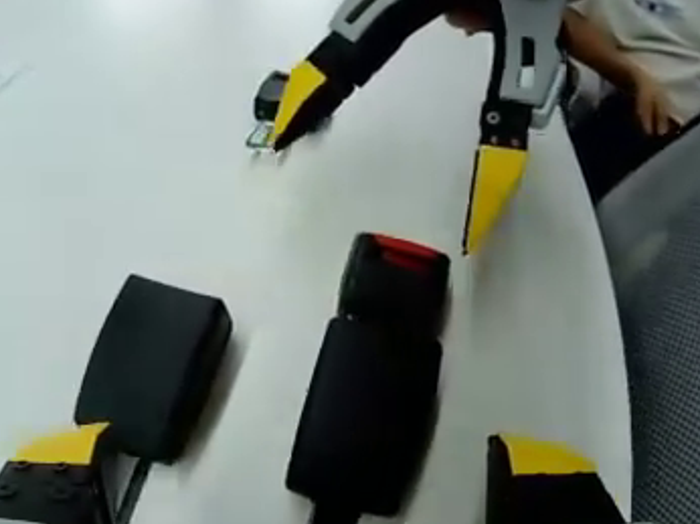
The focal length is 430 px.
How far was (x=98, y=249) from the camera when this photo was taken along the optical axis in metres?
0.22

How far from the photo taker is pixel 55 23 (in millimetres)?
428

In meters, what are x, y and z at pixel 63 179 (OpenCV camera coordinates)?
(-0.200, -0.056, 0.248)

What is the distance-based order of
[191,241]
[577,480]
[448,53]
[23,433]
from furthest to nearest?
[448,53] → [191,241] → [23,433] → [577,480]

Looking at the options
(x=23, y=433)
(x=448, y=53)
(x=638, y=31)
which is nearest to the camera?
(x=23, y=433)

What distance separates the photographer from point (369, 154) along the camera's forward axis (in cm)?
29.5

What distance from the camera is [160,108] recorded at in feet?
1.01

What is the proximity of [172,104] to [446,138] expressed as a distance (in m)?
0.22

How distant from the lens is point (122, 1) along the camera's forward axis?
476 millimetres

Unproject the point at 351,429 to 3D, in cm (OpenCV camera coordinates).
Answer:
(0.2, 6.3, 15.2)

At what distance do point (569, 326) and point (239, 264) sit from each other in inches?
7.59

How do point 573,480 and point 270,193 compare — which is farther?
point 270,193

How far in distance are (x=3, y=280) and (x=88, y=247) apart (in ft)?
0.20

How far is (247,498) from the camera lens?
155mm

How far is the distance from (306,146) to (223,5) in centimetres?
32.9

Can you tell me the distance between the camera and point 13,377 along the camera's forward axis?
6.37 inches

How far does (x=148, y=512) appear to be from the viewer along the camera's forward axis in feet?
0.47

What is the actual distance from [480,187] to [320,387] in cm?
11.2

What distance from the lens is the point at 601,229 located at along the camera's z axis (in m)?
0.29

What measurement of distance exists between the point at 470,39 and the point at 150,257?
0.46 m

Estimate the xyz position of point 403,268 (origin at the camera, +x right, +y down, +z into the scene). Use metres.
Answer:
(0.025, 0.003, 0.201)

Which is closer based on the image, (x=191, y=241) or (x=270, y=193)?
(x=191, y=241)
